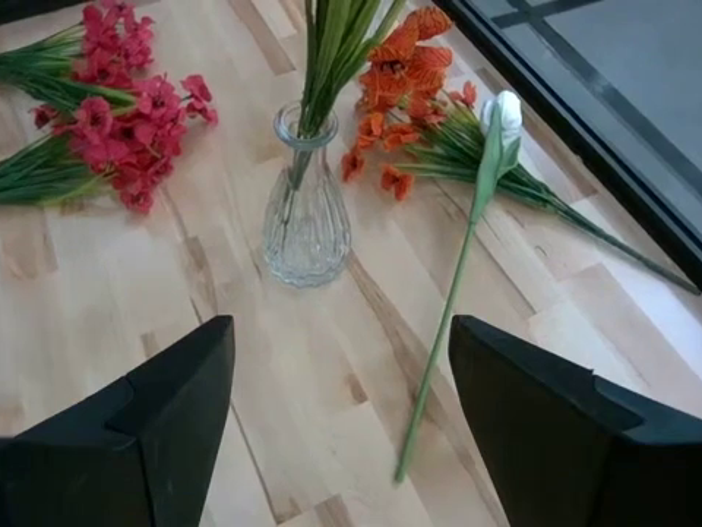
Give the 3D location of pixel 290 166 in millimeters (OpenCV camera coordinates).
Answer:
(-36, -57, 273)

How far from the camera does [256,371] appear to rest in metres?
0.332

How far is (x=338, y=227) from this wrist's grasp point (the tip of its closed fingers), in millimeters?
223

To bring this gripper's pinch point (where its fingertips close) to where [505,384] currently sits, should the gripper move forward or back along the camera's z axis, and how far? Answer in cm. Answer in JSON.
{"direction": "back", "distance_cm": 2.5}

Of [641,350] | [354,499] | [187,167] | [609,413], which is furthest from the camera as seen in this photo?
[187,167]

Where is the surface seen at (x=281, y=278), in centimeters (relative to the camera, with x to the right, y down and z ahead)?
(-5.4, 1.2, 36.3)

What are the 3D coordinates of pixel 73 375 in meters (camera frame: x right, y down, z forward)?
(-0.196, 0.079, 0.319)

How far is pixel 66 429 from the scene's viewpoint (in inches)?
2.21

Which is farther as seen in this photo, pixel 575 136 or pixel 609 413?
pixel 575 136

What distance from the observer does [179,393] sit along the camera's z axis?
0.223 ft

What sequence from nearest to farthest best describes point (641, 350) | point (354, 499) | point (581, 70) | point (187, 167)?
point (354, 499), point (641, 350), point (187, 167), point (581, 70)

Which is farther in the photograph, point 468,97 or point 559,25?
point 559,25

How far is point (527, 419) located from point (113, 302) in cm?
33.9

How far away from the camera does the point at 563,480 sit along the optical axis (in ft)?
0.233

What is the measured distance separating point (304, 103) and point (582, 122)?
0.310 m

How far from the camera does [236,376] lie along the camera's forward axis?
1.078ft

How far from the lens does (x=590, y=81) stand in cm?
175.8

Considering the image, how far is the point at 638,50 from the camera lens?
1855 millimetres

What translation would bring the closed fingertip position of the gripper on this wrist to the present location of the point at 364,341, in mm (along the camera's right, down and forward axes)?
(9, 39, 239)

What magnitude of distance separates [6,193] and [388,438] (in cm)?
36.2

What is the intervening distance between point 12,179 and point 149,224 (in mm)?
126

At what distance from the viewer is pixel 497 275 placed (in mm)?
382

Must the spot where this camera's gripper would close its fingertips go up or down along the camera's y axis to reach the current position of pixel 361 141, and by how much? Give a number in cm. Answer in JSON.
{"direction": "up", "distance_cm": 11.9}

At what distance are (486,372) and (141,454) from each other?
6.2cm

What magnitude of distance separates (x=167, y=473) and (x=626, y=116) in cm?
196.2

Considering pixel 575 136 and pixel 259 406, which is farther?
pixel 575 136

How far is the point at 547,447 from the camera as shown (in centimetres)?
7.4
